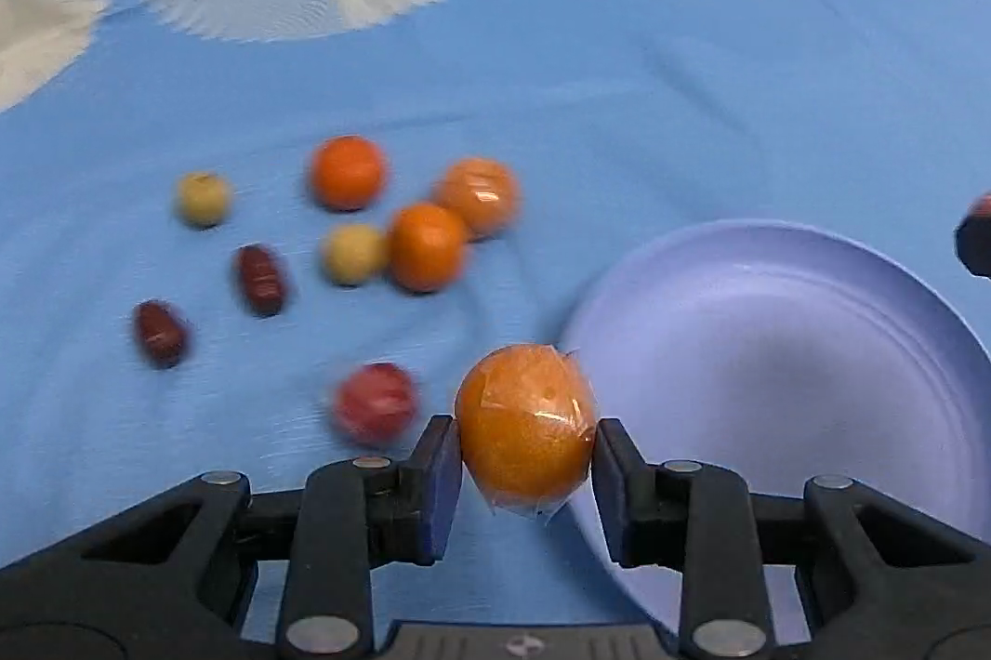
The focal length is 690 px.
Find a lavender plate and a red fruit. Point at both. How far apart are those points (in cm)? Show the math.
Lavender plate: at (774, 351), depth ≈ 28.8 cm
Red fruit: at (372, 402), depth ≈ 24.5 cm
Offset in the image plane ≈ 16.5 cm
Depth offset = 28.8 − 24.5 = 4.3 cm
Distance = √(offset in the image plane² + depth offset²) = √(16.5² + 4.3²) = 17.1 cm
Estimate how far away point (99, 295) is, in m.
0.283
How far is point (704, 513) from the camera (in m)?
0.088
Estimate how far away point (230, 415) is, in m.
0.255
